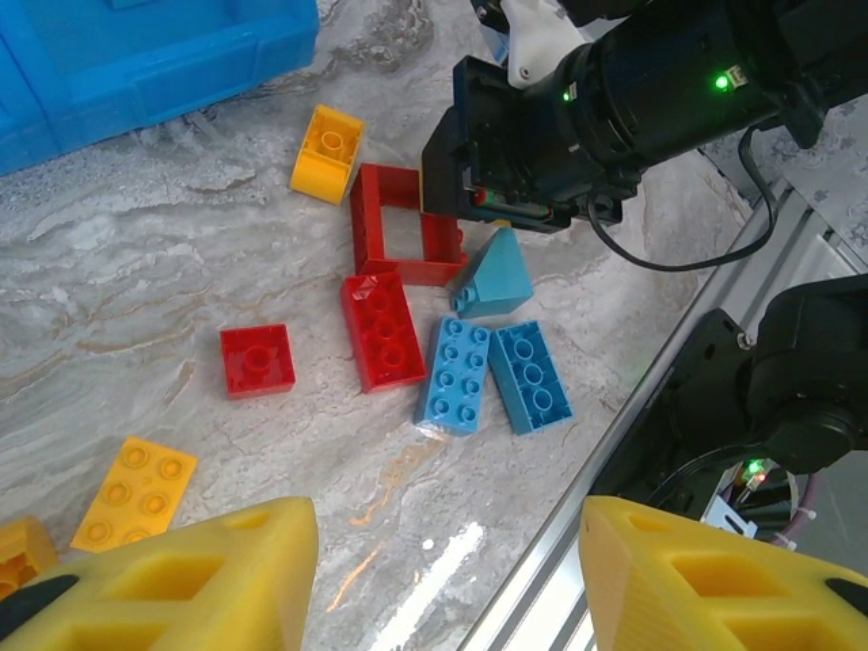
Give the 3D coordinates of the red two-by-four relative to the camera origin, in cm, with the axis convention x right, y down, z forward. (-3.2, 0.1, 29.7)
Camera-frame coordinates of the red two-by-two (x right, y down, z forward), in cm? (-9.0, 1.7, 26.4)
Report the 3D vector pointing from the gripper's fingertips to the orange scrap. Axes: x right, y down, z forward. Units: cm. (-15.6, 4.7, 10.1)
